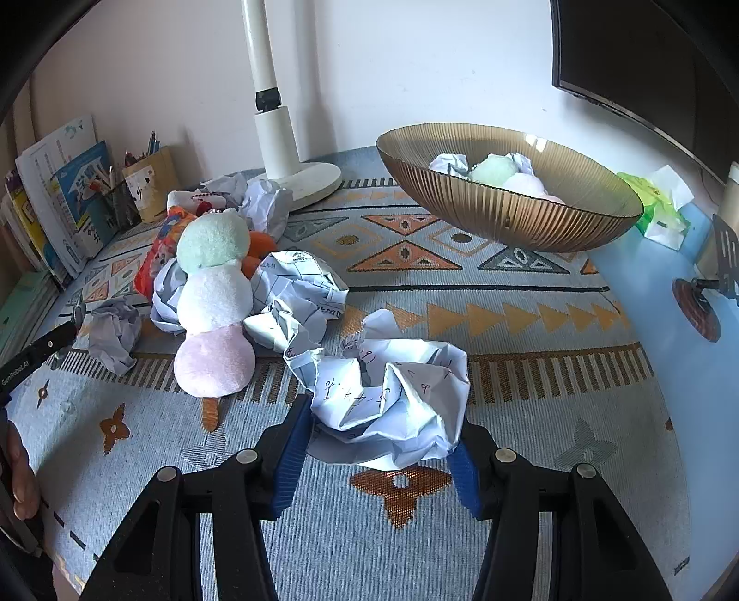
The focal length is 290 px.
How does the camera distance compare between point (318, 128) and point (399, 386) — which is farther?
point (318, 128)

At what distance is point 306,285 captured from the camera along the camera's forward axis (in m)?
0.160

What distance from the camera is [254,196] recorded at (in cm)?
22.6

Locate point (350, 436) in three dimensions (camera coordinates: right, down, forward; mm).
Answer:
(-8, 38, 93)

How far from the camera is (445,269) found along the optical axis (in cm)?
20.6

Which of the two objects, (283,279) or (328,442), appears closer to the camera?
(328,442)

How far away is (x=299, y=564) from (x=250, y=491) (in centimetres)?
6.7

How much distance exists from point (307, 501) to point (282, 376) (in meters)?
0.073

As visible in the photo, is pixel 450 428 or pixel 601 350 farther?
pixel 601 350

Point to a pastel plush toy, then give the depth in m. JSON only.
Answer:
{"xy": [213, 296], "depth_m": 0.140}

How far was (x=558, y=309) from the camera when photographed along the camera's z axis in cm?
17.2

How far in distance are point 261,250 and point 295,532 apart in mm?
190

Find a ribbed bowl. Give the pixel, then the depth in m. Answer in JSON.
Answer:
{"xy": [508, 217], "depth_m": 0.155}

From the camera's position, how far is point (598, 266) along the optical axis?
201 mm

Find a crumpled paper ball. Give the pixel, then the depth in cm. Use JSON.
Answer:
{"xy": [388, 393], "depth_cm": 8.7}

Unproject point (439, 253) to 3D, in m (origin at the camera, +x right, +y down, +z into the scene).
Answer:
(0.054, -0.058, 0.220)

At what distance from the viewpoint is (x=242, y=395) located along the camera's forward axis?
0.490ft

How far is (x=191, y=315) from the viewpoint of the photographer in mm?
139

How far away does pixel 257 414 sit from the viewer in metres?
0.141

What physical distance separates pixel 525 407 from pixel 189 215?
27.1cm
